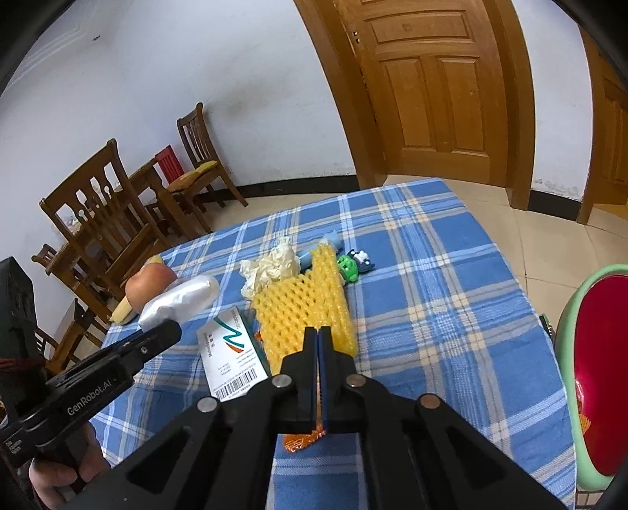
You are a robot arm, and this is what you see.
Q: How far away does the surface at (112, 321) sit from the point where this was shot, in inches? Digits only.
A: 12.2
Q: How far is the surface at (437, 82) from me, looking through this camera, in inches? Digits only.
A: 32.4
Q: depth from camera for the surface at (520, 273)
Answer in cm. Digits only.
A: 69.0
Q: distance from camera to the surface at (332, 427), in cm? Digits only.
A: 6.5
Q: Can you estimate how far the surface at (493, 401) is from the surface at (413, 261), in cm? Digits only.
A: 13.9
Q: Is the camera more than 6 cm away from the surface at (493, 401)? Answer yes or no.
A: yes
